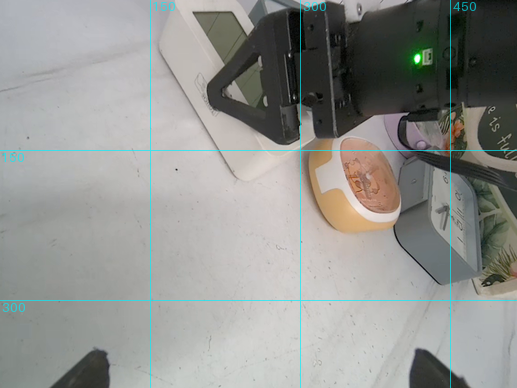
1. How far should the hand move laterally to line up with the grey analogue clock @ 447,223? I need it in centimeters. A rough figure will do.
22 cm to the right
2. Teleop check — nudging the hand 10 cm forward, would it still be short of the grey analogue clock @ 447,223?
yep
